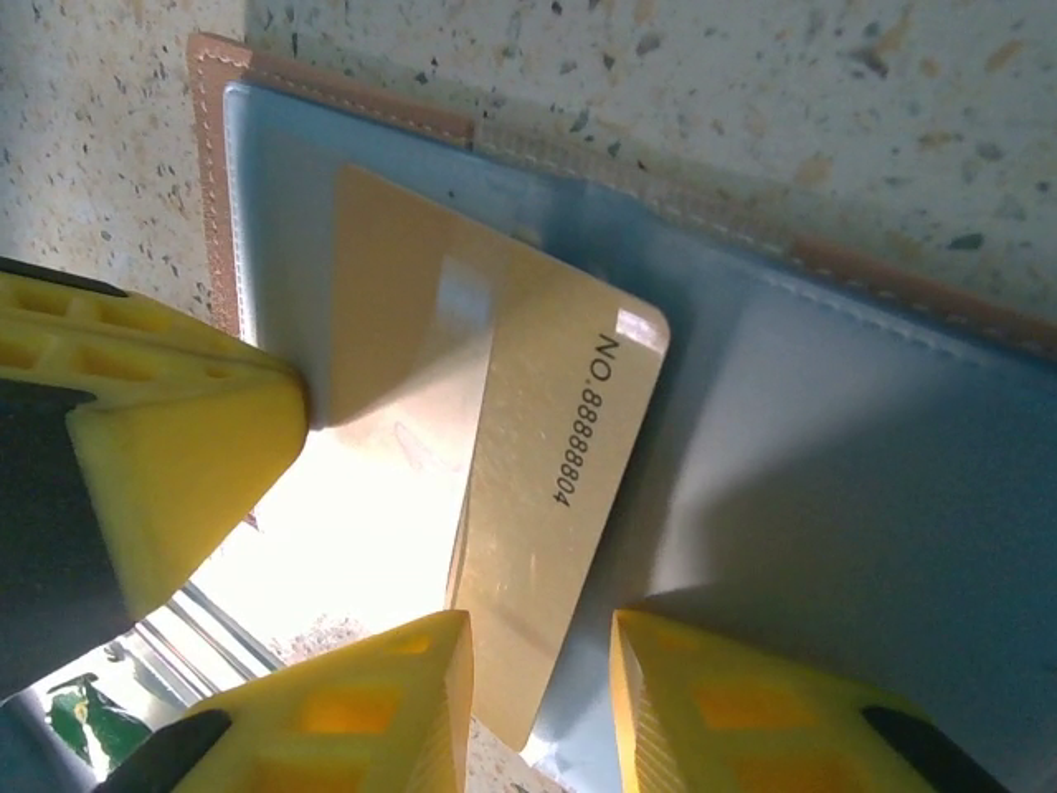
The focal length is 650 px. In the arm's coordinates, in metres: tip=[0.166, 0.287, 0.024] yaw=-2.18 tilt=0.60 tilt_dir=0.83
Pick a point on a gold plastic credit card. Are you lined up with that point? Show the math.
Gold plastic credit card: pixel (496, 380)
Where the gripper would land if lowered vertically: (554, 628)
Offset right in the picture ≈ -0.008 m
Offset up in the picture ≈ 0.038 m
Picture right, in the arm's axes = (cos(yaw), sin(yaw)) = (cos(-2.18), sin(-2.18)) = (-0.572, -0.820)
Picture up, in the arm's axes = (-sin(yaw), cos(yaw)) = (0.820, -0.572)
Move = offset right * picture right + offset up * picture up = -0.008 * (-0.572, -0.820) + 0.038 * (0.820, -0.572) = (0.036, -0.015) m
New position = tip + move = (0.166, 0.287) + (0.036, -0.015) = (0.202, 0.272) m
Length of the move = sqrt(0.036^2 + (-0.015)^2) = 0.039 m
Lined up (within 0.02 m)? 0.039 >= 0.02, so no
